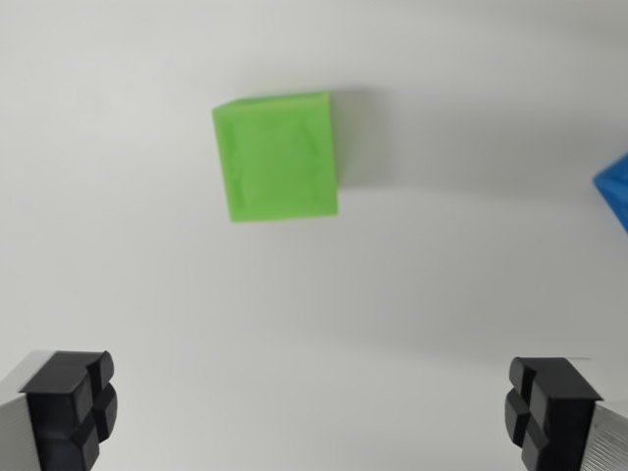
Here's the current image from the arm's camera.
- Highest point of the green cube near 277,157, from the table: 5.6 cm
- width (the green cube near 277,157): 5.1 cm
